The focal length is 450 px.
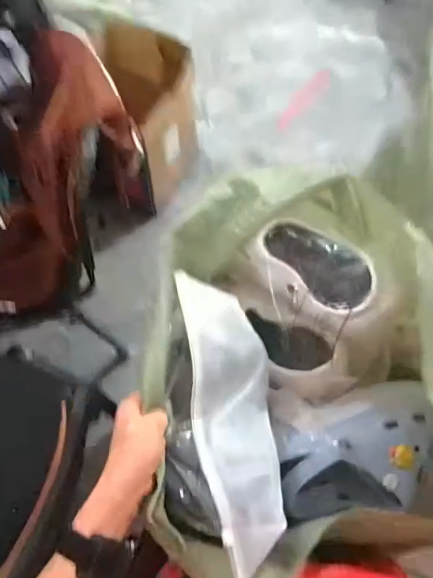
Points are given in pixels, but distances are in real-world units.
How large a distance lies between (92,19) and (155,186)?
0.544 metres

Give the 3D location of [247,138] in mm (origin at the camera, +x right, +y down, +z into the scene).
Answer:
(124, -614, 1974)

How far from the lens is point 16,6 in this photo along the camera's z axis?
4.065 ft

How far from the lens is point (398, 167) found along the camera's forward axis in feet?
3.491

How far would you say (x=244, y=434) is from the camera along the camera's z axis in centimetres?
41.7

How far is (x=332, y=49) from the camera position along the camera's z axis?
223.6cm

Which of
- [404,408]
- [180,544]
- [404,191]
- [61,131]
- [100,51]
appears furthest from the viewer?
[100,51]

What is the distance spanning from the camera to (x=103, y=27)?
61.32 inches

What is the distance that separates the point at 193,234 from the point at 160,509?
28.2 centimetres

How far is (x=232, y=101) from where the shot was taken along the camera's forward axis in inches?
95.32

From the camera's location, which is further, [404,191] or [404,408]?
[404,191]

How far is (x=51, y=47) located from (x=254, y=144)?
1185 millimetres

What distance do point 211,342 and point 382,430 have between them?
0.720 ft

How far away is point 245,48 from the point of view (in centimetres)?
241.8

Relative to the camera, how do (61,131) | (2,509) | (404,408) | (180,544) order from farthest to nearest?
(2,509)
(61,131)
(404,408)
(180,544)

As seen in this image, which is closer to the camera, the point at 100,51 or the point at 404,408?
the point at 404,408

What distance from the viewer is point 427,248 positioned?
0.416 m

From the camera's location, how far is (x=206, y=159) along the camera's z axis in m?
1.792

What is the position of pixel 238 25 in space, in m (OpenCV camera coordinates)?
(0.106, -1.300, 2.442)

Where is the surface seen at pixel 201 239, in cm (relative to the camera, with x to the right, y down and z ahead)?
(-1.7, -5.2, 50.3)

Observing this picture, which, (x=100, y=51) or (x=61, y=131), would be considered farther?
(x=100, y=51)

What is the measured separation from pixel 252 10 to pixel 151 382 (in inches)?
99.68

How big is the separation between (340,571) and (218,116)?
238.3 centimetres
